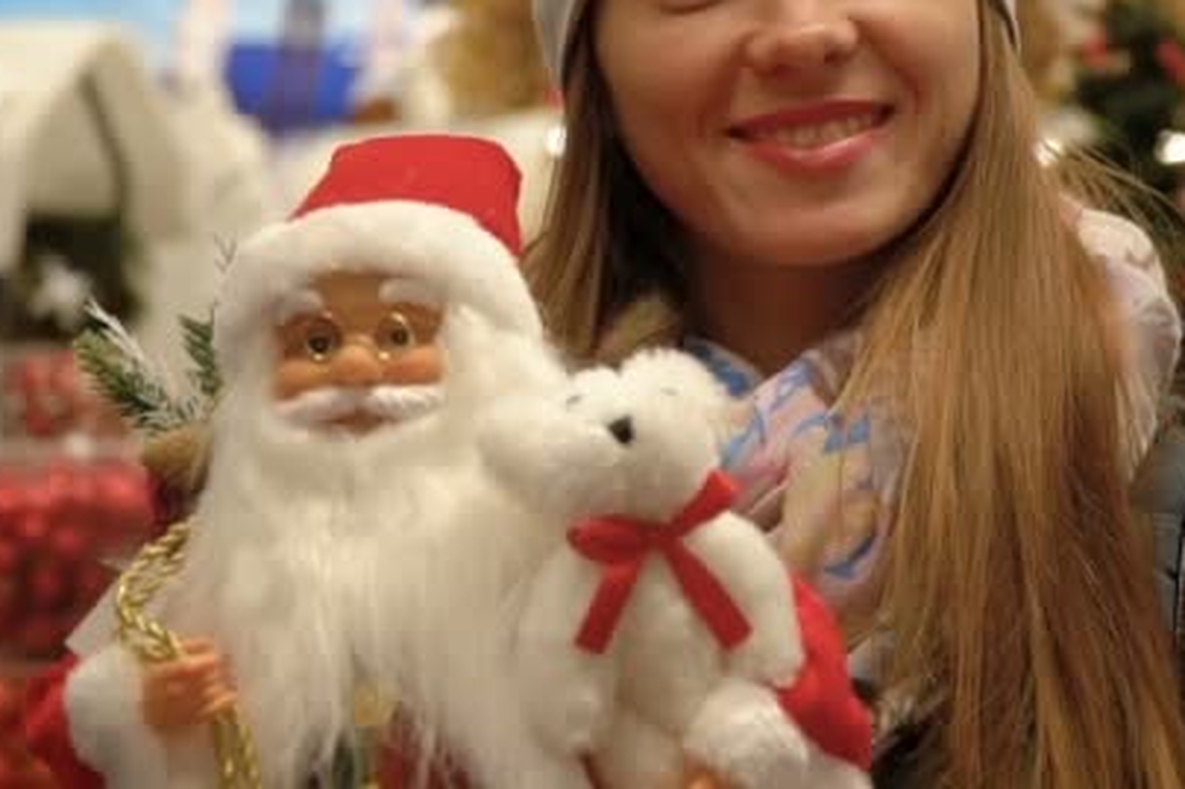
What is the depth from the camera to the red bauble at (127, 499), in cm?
264.8
